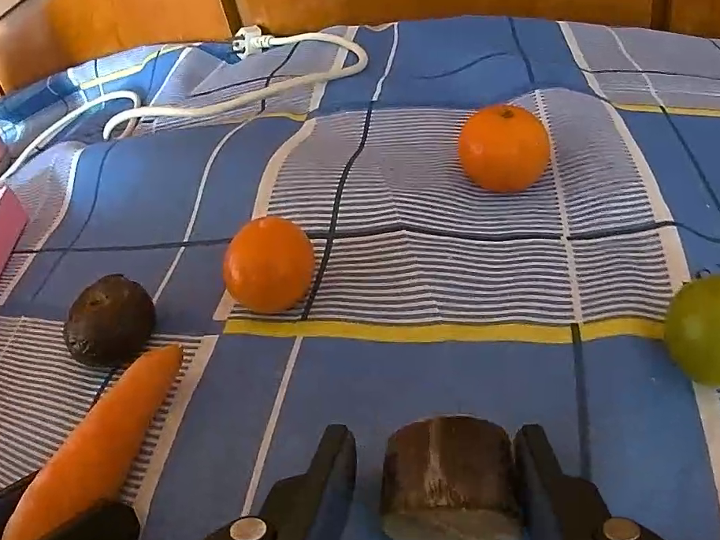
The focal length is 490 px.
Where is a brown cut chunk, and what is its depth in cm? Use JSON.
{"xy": [450, 487], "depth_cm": 9.6}
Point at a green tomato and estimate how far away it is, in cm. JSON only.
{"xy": [716, 329], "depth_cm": 11.9}
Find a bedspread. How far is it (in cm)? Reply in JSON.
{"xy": [602, 428], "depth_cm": 12.8}
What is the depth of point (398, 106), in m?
0.259
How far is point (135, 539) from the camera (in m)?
0.114
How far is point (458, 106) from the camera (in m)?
0.253
